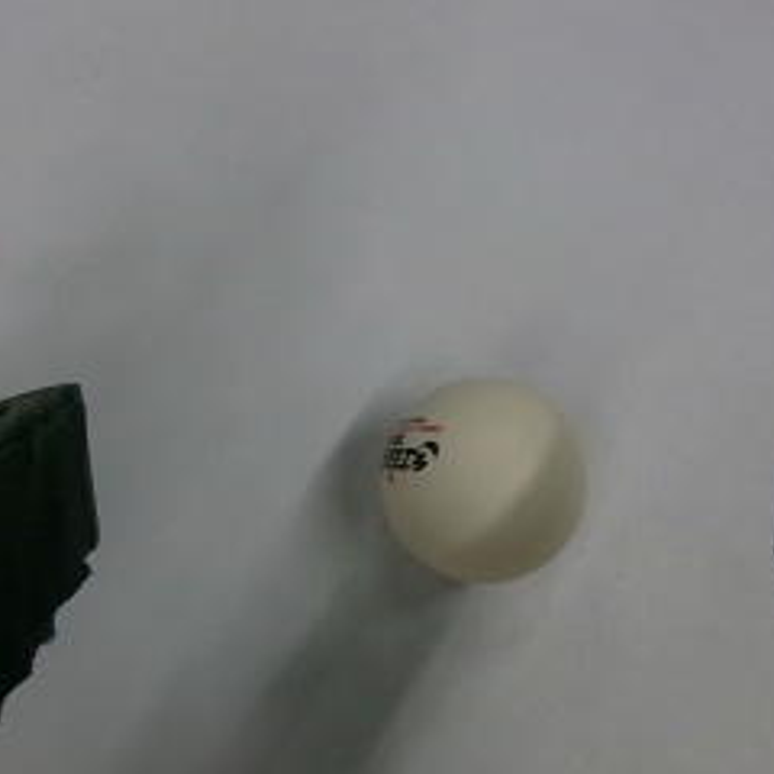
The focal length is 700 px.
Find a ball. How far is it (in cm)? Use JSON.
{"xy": [482, 482], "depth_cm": 12.2}
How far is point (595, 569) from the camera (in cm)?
15.7
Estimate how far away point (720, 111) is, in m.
0.20
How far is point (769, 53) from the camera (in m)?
0.21
